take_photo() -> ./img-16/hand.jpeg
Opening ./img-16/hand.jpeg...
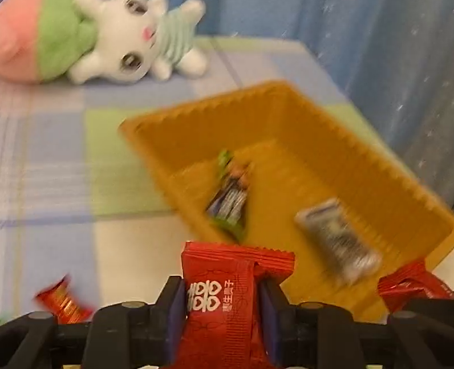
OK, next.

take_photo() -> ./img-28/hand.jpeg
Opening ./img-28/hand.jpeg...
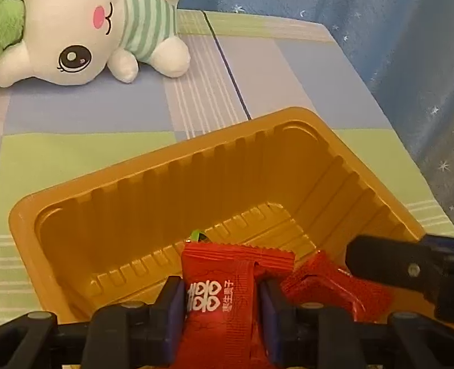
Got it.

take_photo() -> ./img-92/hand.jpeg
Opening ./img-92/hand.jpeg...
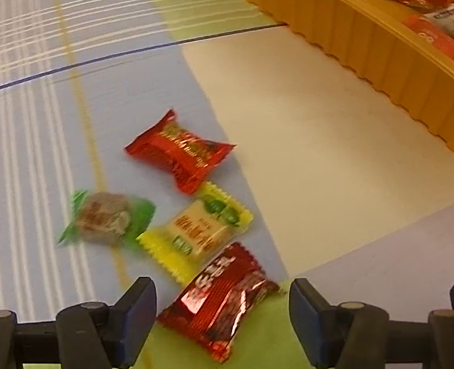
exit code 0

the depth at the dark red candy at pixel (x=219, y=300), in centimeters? 16.6 centimeters
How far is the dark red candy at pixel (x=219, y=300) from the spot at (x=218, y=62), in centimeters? 15.9 centimeters
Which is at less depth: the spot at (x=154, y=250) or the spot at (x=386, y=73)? the spot at (x=154, y=250)
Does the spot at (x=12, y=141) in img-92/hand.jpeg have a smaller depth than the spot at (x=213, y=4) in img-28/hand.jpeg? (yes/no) yes
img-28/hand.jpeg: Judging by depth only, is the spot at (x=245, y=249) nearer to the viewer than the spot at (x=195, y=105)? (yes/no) yes
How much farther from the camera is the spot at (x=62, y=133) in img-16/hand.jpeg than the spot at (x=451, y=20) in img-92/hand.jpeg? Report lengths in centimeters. 17.8 centimeters
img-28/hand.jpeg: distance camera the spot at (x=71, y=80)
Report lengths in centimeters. 35.7 centimeters
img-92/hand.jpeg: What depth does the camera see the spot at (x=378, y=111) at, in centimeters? 25.2 centimeters
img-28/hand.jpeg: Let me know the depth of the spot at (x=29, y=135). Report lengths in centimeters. 32.5 centimeters
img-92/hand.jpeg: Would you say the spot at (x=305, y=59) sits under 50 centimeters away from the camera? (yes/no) yes
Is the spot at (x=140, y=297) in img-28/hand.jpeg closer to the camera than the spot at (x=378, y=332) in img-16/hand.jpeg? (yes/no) no
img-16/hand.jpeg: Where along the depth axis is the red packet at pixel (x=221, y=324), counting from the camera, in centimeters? 14.1 centimeters
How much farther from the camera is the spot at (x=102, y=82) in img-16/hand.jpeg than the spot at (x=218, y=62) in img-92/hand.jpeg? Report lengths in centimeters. 28.9 centimeters
